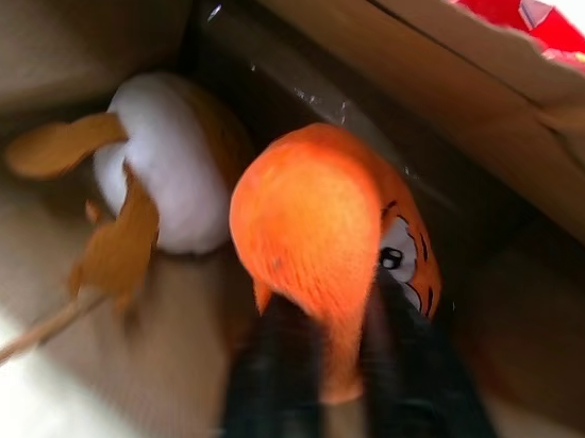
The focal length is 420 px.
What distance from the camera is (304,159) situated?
0.272 feet

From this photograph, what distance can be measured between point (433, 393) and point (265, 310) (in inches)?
1.19

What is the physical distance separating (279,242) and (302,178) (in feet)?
0.044

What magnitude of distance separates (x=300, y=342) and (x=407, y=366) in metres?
0.017

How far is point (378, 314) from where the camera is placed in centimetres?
7.3

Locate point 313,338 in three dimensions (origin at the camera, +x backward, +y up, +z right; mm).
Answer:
(-69, -20, 3)

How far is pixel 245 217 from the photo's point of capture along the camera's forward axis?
8.3 cm

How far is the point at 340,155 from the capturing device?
8.7 centimetres

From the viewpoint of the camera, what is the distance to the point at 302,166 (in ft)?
0.268

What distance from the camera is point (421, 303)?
11.9 cm

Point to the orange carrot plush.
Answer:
(328, 242)

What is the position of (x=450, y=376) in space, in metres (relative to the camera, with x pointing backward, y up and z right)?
(-0.063, -0.024, 0.024)

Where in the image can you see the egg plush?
(166,180)

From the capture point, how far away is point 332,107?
0.168 meters

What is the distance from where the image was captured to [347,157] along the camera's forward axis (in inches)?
3.44
